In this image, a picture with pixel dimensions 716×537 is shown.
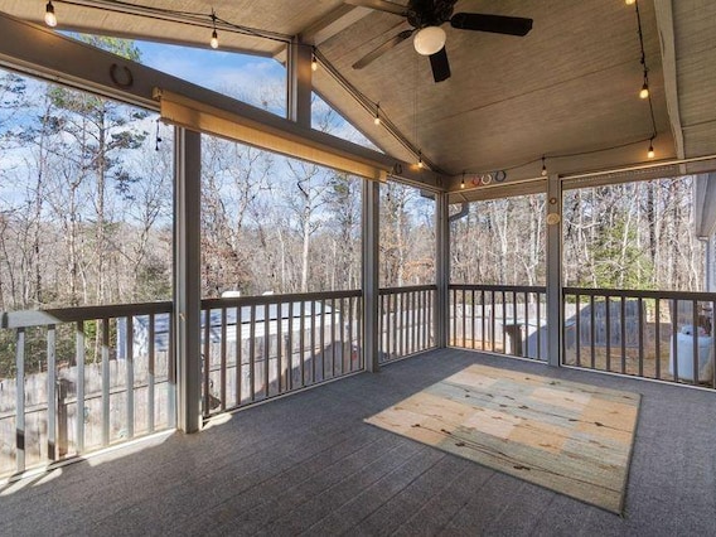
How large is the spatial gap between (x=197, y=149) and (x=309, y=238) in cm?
206

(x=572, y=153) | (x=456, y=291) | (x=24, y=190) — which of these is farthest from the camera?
(x=456, y=291)

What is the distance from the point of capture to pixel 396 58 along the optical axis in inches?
132

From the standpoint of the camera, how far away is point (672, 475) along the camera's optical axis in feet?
7.26

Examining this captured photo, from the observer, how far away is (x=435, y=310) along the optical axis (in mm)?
5411

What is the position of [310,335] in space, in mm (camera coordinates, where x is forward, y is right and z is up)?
(3876, -499, -703)

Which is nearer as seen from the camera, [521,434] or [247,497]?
[247,497]

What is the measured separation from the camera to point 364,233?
4.18 m

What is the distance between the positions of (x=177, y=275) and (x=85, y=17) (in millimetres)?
1693

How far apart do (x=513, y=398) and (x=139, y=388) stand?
318 cm

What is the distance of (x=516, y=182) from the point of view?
4830mm

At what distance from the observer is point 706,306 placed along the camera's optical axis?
5.27 metres

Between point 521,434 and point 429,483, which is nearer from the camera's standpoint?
point 429,483

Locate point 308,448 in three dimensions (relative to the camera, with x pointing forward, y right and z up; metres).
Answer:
(2.46, -0.33, -1.19)

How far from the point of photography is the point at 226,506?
1854mm

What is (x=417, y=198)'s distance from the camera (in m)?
6.00

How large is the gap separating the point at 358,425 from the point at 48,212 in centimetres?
257

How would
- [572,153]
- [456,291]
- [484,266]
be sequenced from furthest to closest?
[484,266]
[456,291]
[572,153]

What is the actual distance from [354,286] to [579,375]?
267cm

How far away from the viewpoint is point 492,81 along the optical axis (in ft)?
11.5

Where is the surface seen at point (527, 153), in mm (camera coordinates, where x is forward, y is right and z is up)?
(4593, 2031, 1388)

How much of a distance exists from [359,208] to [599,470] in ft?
10.3

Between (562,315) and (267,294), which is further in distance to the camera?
(562,315)
